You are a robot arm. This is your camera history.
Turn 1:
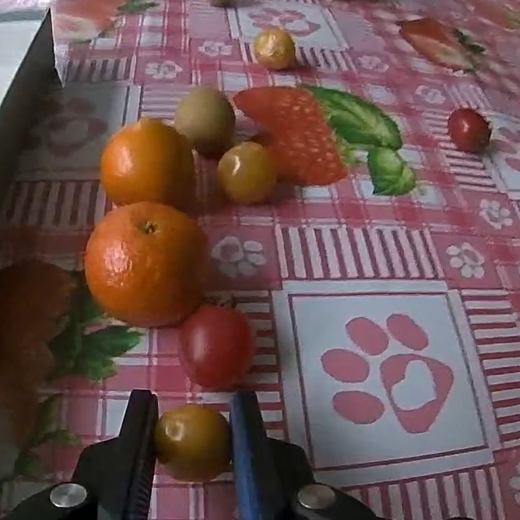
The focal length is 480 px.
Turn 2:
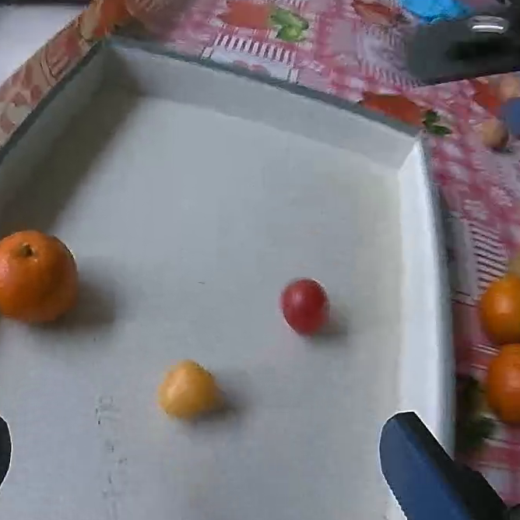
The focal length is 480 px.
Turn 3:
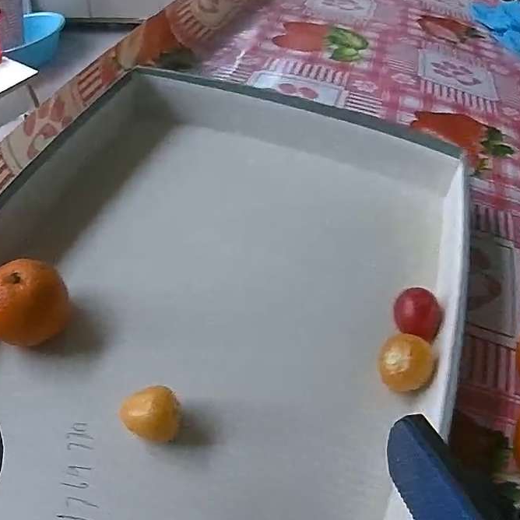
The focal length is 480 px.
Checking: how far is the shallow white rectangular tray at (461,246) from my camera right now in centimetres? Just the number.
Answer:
19.0
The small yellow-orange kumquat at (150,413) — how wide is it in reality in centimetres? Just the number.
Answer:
2.1
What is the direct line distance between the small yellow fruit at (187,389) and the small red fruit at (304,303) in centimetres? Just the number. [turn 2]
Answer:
6.4
